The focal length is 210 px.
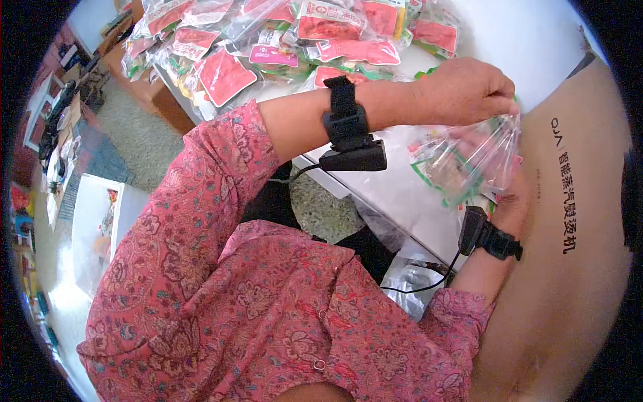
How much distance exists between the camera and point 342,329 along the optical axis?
0.710 feet

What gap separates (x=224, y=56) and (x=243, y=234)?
349 millimetres

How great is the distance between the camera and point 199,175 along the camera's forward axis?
0.147m

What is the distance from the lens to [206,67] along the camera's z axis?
10.16 inches

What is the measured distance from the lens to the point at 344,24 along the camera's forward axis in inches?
10.20

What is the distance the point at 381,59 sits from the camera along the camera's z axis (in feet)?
0.903

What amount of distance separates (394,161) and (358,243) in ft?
1.088

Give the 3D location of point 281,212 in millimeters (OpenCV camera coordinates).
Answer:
(-117, 32, 555)

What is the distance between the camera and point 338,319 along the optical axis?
0.229 meters

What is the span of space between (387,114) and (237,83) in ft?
0.826

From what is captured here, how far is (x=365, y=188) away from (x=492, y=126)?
0.643 ft

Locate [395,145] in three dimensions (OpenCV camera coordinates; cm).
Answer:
(10.5, -8.2, 28.4)

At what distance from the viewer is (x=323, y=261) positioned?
0.968ft

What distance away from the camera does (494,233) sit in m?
0.210

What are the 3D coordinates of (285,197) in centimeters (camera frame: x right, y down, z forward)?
(-10.8, -1.0, 56.0)

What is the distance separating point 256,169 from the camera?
0.186 metres
